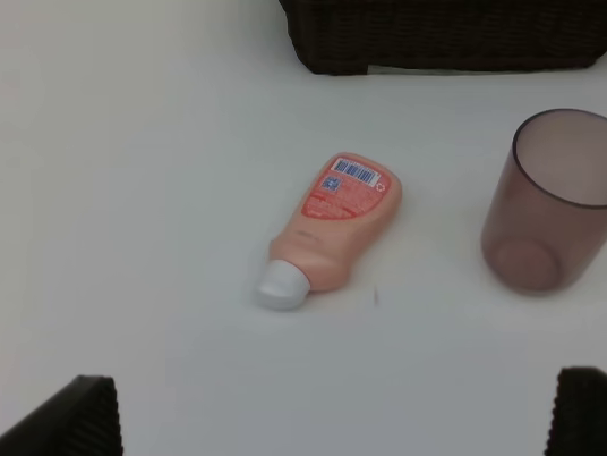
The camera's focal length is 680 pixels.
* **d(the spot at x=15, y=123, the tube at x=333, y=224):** 25.3 centimeters
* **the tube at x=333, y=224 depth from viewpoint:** 41.4 centimeters
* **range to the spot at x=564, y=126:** 38.1 centimeters
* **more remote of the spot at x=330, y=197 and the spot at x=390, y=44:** the spot at x=390, y=44
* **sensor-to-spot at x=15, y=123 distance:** 50.3 centimeters
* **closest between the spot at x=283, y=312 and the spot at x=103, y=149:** the spot at x=283, y=312
